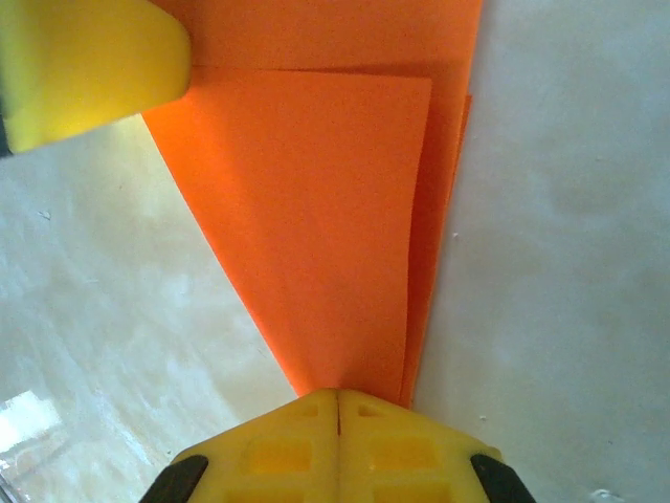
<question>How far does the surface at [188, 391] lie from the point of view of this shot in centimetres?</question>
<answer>12.3 centimeters.</answer>
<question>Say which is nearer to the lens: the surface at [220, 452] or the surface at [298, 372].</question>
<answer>The surface at [220, 452].</answer>
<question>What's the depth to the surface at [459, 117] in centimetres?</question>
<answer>6.8 centimeters.</answer>
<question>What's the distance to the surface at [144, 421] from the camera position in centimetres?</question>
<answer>14.0 centimeters.</answer>
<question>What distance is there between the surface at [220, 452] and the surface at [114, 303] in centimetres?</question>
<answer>9.0 centimeters.</answer>
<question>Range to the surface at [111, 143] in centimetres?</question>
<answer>11.9 centimeters.</answer>
